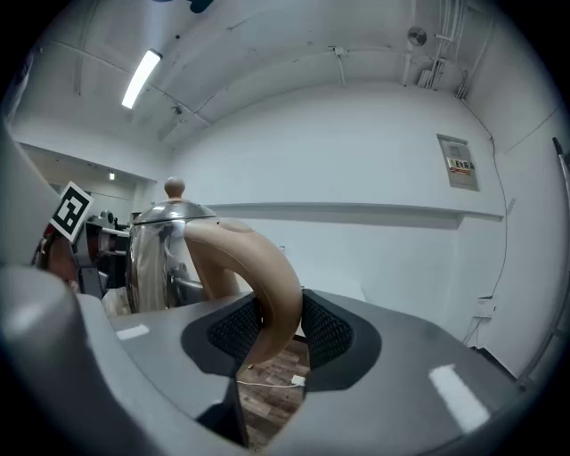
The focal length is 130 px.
Give the depth of the tan handle at (x=266, y=286) relative to the camera. Answer in mm. Number only.
Answer: 86
From where the camera is, is point (x=297, y=257) the more distant one compared to point (x=173, y=162)?
Answer: No.
Estimate the camera's range to point (x=319, y=293). Answer in mm. Number only.
Answer: 94
